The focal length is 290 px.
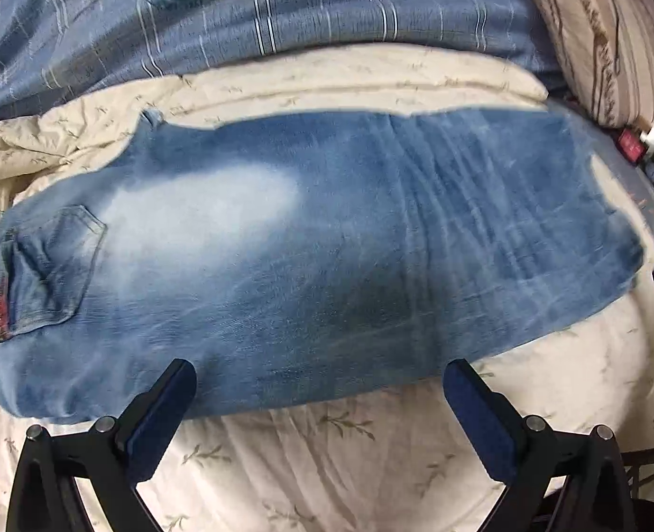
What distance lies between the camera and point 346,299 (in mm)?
139

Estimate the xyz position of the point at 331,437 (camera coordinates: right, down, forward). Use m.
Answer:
(0.003, 0.078, 0.116)

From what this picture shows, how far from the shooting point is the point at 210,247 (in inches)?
5.96

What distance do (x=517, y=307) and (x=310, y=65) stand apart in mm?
320

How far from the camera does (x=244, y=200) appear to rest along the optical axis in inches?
6.51

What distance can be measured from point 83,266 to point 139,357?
7.8 cm

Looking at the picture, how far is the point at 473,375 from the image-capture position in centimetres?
9.0

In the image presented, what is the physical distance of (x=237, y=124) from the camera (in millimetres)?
199

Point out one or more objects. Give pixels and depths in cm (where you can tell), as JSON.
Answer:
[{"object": "blue striped blanket", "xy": [272, 13]}, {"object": "cream leaf-print sheet", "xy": [320, 474], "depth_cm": 10.8}, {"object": "striped brown pillow", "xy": [604, 32]}, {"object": "blue jeans", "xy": [300, 246], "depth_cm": 15.1}]

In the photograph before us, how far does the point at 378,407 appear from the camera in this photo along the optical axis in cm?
12.2

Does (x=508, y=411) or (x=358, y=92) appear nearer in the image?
(x=508, y=411)

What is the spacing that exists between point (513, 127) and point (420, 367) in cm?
19.6

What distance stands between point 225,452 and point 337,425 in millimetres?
56

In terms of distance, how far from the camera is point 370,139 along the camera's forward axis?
183 mm

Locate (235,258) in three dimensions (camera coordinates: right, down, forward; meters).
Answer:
(-0.048, -0.004, 0.149)

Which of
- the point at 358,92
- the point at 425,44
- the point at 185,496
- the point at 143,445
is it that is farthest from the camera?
the point at 425,44

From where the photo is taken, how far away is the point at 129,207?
16.2 centimetres

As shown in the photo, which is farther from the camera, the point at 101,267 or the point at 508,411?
the point at 101,267
